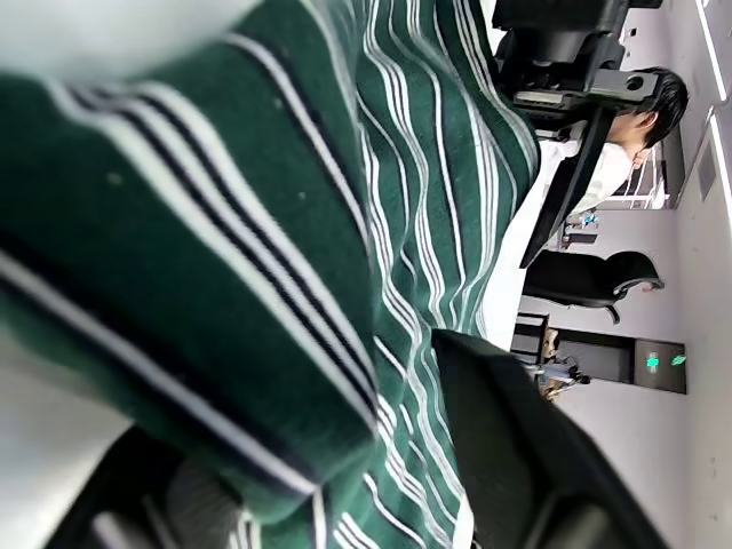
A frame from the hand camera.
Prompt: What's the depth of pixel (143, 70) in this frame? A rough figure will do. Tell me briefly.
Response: Looks like 7 centimetres.

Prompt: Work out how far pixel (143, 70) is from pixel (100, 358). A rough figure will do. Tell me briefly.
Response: Best guess: 6 centimetres.

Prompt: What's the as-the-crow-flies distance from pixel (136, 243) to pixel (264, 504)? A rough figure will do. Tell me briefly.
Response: Close to 6 centimetres.

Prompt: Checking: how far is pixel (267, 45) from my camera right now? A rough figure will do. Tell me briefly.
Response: About 8 centimetres.

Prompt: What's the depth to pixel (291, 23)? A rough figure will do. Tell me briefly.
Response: Approximately 8 centimetres.

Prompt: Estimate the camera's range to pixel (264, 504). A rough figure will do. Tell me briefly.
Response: Its depth is about 7 centimetres.

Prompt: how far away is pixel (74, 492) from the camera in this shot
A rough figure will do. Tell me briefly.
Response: Roughly 8 centimetres from the viewpoint.

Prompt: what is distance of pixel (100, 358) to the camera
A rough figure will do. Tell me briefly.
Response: 6 centimetres from the camera.

